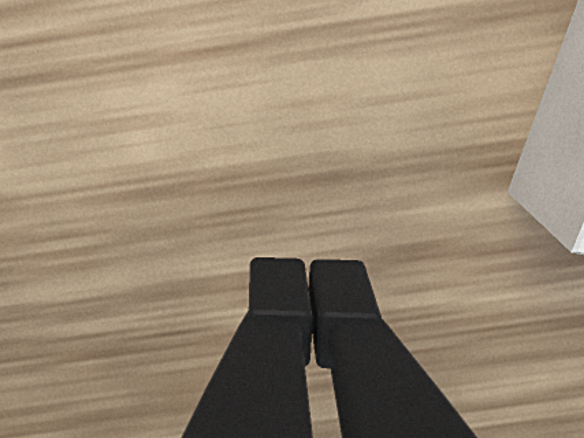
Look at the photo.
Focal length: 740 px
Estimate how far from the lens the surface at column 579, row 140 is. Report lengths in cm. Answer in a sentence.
The camera is 16.8 centimeters from the surface at column 579, row 140.
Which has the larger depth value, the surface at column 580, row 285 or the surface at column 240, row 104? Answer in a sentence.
The surface at column 580, row 285 is the farther one.
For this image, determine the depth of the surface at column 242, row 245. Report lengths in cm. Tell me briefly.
Somewhere near 19.7 centimeters.
